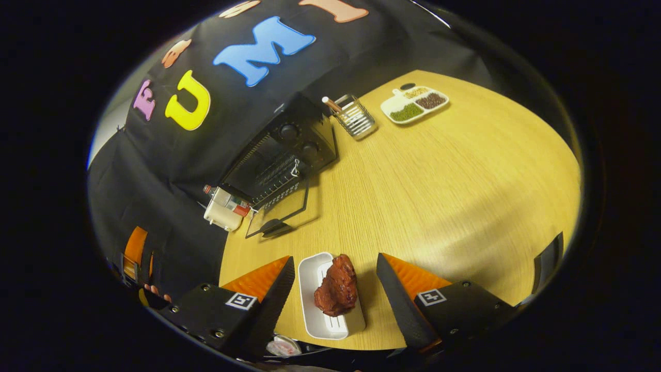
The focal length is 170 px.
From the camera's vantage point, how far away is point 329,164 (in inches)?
16.35

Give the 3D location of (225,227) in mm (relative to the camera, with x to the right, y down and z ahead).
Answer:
(-461, 183, 600)

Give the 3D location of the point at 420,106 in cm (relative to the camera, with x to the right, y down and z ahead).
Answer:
(19.2, -20.5, 28.1)

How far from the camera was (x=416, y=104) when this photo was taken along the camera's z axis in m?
0.290

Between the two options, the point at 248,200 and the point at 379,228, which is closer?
the point at 379,228

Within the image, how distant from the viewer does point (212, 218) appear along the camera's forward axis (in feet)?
1.797

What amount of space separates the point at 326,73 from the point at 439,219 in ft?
2.011

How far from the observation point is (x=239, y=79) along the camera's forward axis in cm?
43.9

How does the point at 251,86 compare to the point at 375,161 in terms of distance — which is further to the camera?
the point at 251,86

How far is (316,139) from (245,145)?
0.535ft

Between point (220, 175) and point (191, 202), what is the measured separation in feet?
2.744

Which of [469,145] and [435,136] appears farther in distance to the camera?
[435,136]

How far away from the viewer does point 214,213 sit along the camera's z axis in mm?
543

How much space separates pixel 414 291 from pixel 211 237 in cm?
141.1

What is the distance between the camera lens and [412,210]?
206 mm

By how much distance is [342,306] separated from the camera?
138mm

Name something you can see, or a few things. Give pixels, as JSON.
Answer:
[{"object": "white tray", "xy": [325, 323]}]

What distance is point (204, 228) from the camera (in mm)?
995
